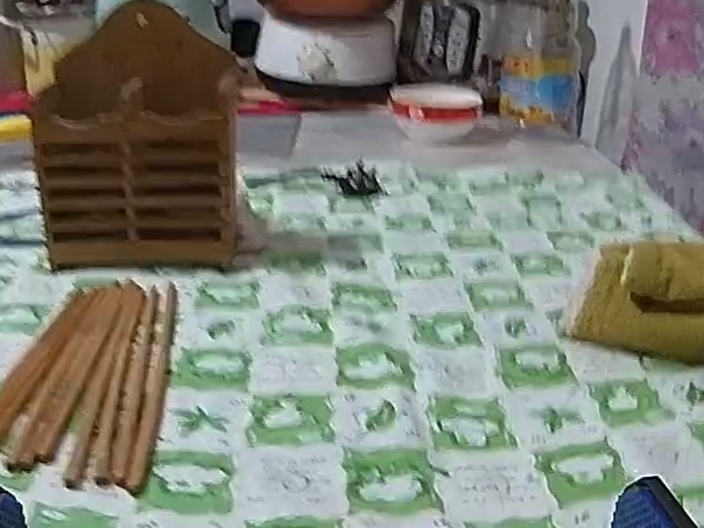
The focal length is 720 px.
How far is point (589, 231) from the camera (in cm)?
60.8
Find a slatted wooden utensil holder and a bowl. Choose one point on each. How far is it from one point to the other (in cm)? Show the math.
Slatted wooden utensil holder: at (135, 120), depth ≈ 48.1 cm
Bowl: at (434, 115), depth ≈ 88.5 cm
Difference across the image ≈ 29.0 cm
Depth difference = 88.5 - 48.1 = 40.4 cm
Straight-line distance = √(difference across the image² + depth difference²) = √(29.0² + 40.4²) = 49.7 cm
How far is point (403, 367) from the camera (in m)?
0.406
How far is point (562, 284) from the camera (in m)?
0.512
